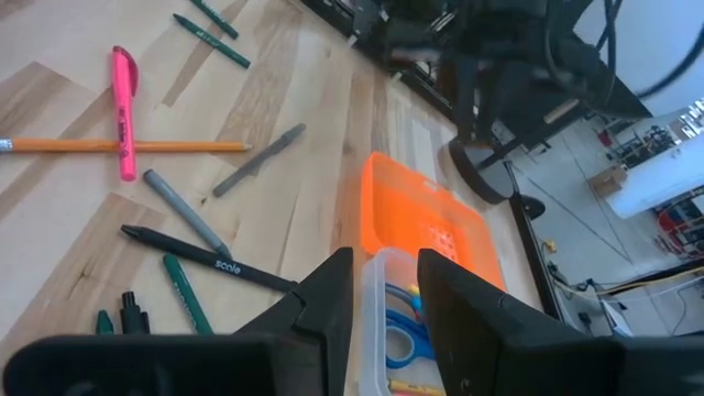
Of the point at [381, 132] and the point at [30, 211], the one farther from the camera is the point at [381, 132].
The point at [250, 352] and the point at [381, 132] are 0.51 m apart.
The point at [656, 144] is at a depth of 4.40 m.
Depth-wise, of the point at [506, 240] and the point at [455, 331], the nearer is the point at [455, 331].
The Euclidean distance from the point at [455, 331] to the point at [506, 240] measures 0.59 m.
From the viewpoint of this photo, the point at [250, 352] is 0.04 m away.
Relative to the camera, the point at [600, 205] sits at a depth of 4.75 m.
